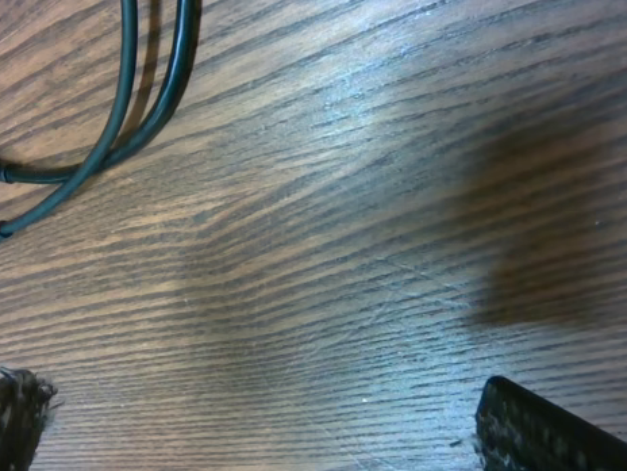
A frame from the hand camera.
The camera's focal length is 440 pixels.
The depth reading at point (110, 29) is 11.8cm.
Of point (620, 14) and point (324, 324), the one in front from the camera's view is point (620, 14).
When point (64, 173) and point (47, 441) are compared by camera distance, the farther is point (47, 441).
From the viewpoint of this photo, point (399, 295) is 12.0cm away.
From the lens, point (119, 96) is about 12.1cm away.
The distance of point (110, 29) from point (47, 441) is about 17.5cm.
